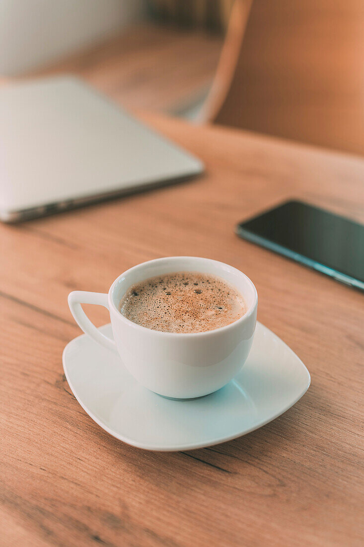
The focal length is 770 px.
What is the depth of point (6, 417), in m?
0.48
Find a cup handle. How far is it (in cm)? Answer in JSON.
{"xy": [84, 318], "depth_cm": 49.3}
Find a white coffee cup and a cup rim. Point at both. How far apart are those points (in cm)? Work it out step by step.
White coffee cup: pixel (173, 350), depth: about 43.9 cm
Cup rim: pixel (183, 334), depth: about 43.5 cm
Offset across the image: about 1.1 cm
Depth offset = 43.9 - 43.5 = 0.4 cm
Straight-line distance = sqrt(offset across the image^2 + depth offset^2) = sqrt(1.1^2 + 0.4^2) = 1.2 cm
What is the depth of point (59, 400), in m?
0.49
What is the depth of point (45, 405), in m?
0.49
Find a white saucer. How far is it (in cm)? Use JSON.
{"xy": [185, 416], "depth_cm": 45.8}
